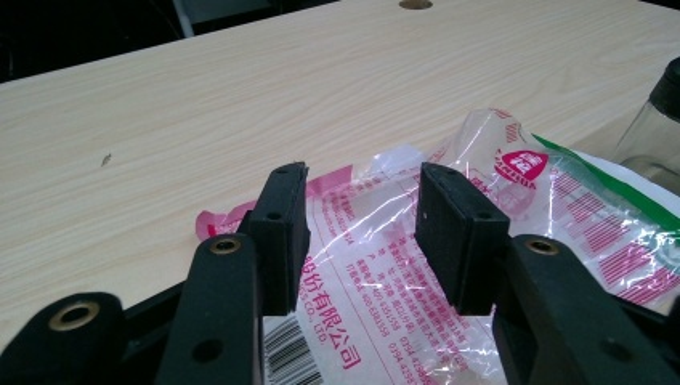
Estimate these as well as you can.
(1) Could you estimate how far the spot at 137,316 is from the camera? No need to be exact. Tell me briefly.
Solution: The spot at 137,316 sits about 6 centimetres away.
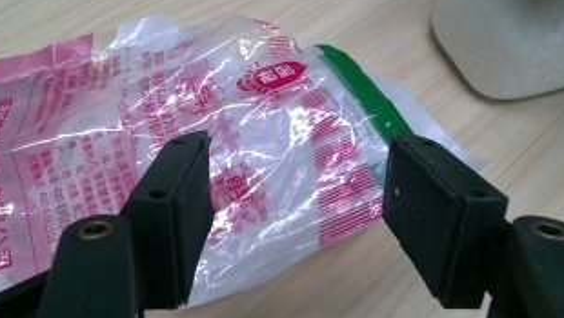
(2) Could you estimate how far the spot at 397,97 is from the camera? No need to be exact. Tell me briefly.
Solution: The spot at 397,97 sits about 16 centimetres away.
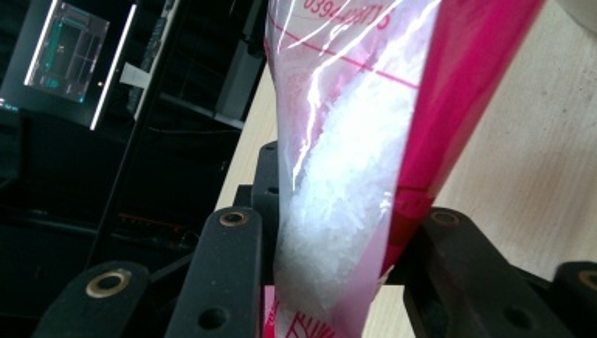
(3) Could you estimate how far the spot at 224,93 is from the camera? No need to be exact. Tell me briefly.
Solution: The spot at 224,93 sits about 173 centimetres away.
